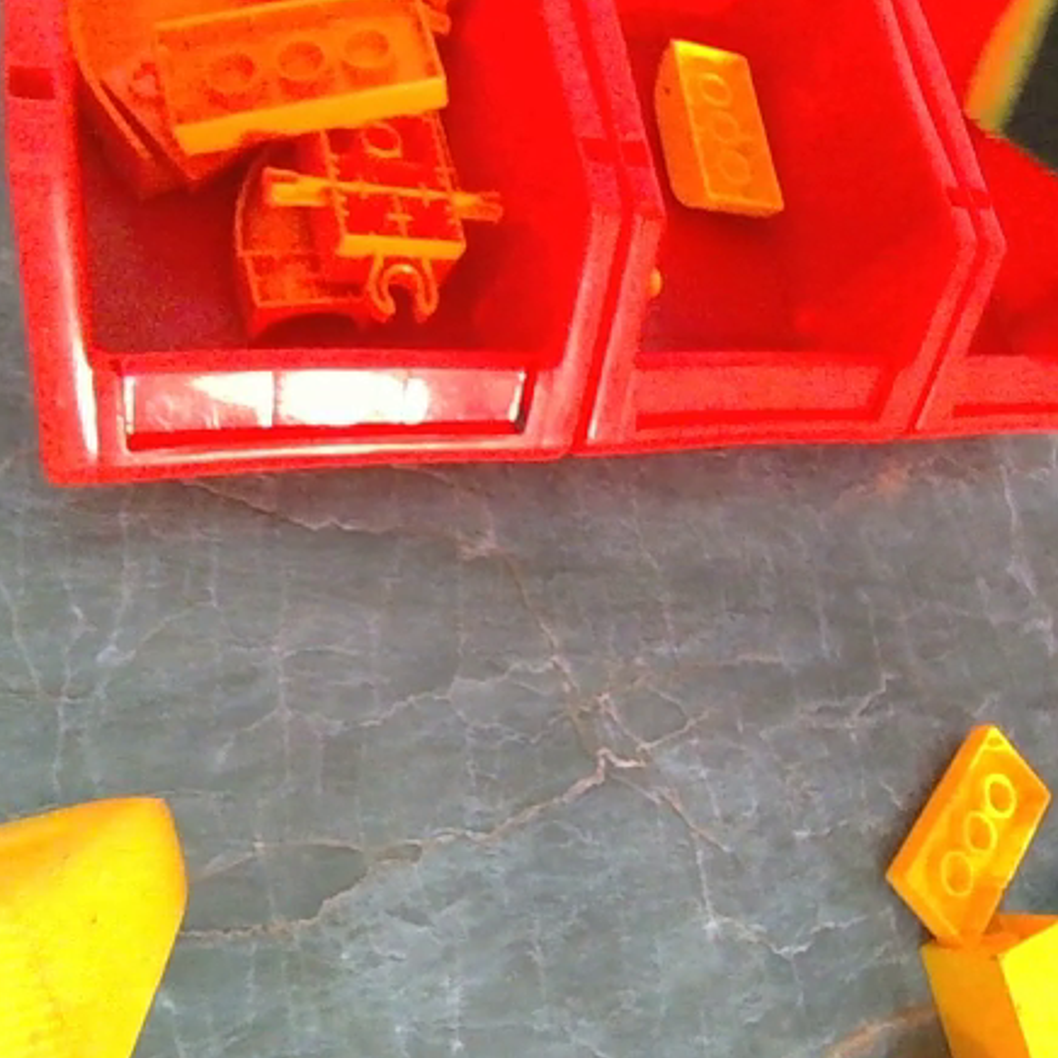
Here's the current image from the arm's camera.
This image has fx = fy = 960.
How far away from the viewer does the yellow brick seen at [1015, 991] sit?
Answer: 0.259 metres
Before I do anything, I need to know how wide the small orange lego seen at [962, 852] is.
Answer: 0.034 metres
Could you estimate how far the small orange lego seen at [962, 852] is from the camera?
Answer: 0.291 metres
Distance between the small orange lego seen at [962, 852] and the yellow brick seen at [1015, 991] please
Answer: 0.041 metres
